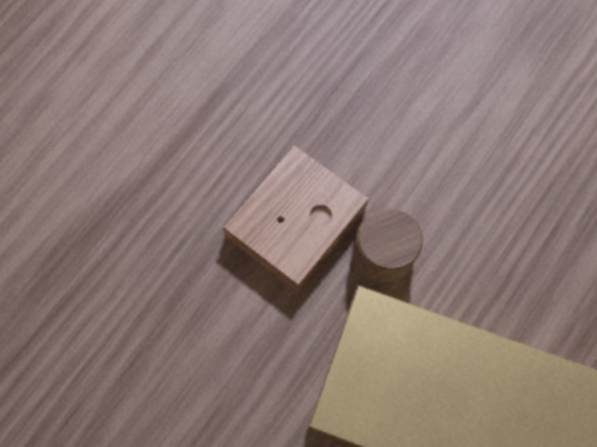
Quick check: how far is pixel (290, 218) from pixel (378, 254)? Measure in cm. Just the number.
6.0

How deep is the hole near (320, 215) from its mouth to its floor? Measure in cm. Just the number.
0.3

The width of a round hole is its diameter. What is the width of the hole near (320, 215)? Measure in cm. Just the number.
1.5

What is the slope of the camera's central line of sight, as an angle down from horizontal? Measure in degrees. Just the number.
70

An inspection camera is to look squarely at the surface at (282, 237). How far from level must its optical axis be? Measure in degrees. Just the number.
90

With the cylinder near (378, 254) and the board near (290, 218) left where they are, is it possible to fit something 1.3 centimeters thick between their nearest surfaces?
No

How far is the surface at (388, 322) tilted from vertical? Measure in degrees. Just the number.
90

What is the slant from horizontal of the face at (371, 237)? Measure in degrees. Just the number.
0

